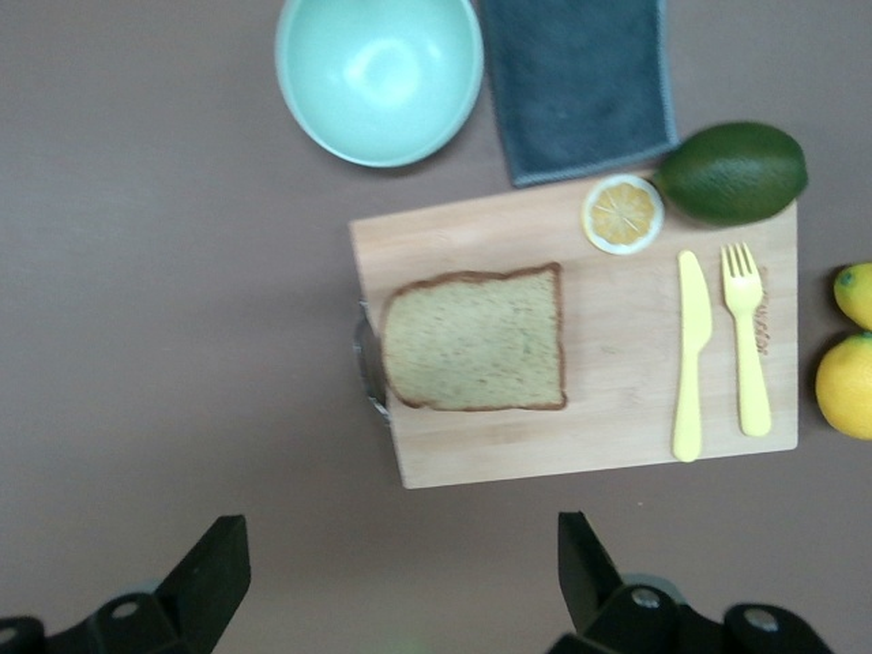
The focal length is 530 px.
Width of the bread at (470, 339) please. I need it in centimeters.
14.0
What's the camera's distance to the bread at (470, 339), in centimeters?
41.3
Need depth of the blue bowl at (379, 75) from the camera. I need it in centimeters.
38.6
